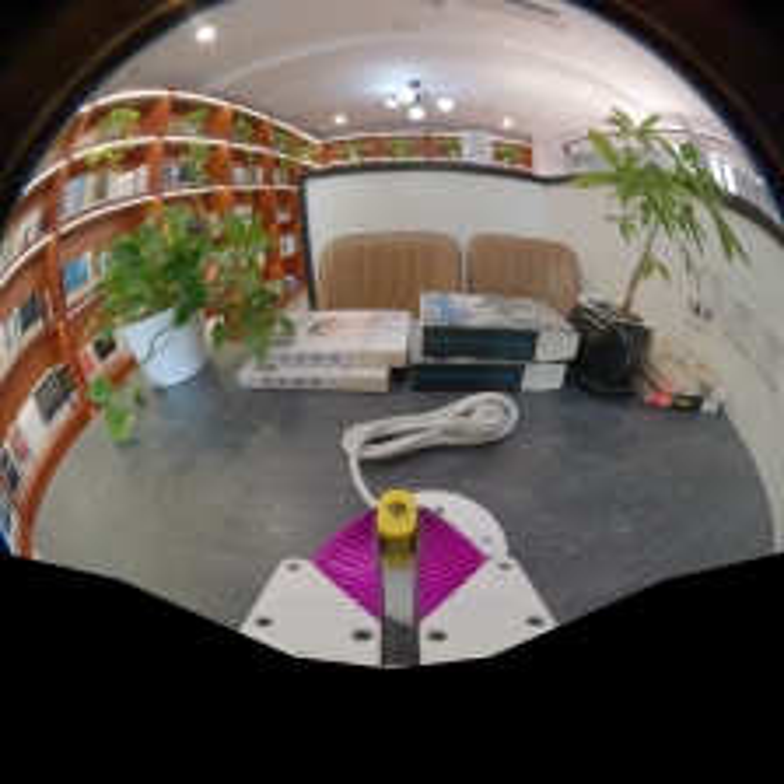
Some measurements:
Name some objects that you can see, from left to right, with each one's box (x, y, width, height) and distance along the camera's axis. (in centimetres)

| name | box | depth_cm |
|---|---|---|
| white plant pot | [122, 308, 88, 80] | 39.5 |
| thick book | [238, 357, 150, 35] | 39.2 |
| thick book | [266, 312, 144, 56] | 41.5 |
| brown leather chair | [318, 231, 144, 87] | 81.5 |
| green leafy plant | [388, 140, 25, 21] | 345.5 |
| thick book | [410, 322, 157, 70] | 36.6 |
| thick book | [420, 290, 161, 70] | 34.4 |
| brown leather chair | [466, 234, 115, 81] | 84.3 |
| green leafy plant | [497, 147, 25, 17] | 323.4 |
| black plant pot | [570, 301, 81, 95] | 31.6 |

